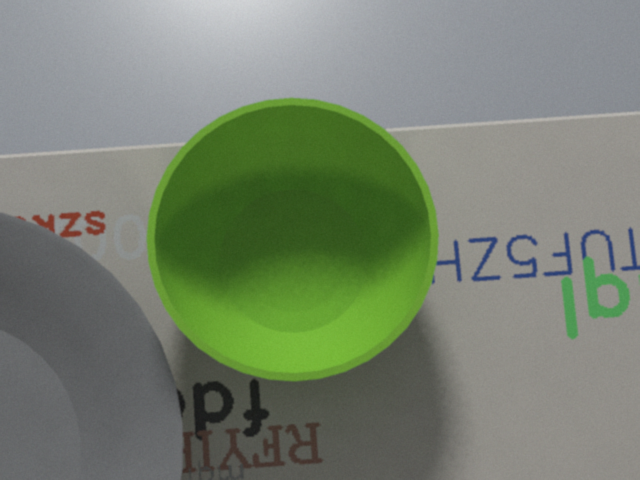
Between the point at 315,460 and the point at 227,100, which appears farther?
the point at 227,100

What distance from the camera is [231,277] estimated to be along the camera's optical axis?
0.660m

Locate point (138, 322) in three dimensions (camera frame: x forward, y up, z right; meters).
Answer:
(0.635, -0.032, -0.070)

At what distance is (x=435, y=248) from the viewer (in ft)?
2.042

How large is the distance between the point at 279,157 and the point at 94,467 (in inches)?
5.63

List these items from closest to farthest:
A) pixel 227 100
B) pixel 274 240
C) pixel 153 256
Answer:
1. pixel 153 256
2. pixel 274 240
3. pixel 227 100

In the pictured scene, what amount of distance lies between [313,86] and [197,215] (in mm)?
987

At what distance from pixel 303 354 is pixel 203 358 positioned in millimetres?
43

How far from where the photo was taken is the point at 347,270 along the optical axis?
66.1cm

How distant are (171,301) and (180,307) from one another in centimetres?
1.1

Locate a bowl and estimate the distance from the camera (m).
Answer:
[292,239], 0.664 m

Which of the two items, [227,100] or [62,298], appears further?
[227,100]

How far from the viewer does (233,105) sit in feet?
5.329

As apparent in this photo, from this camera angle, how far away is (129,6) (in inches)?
64.92

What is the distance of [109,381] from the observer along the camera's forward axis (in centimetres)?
64.2

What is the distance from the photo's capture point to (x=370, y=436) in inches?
25.56

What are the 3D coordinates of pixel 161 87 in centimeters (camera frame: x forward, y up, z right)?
(162.8, 15.1, -15.7)

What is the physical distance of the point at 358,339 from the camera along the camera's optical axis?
64.0 centimetres
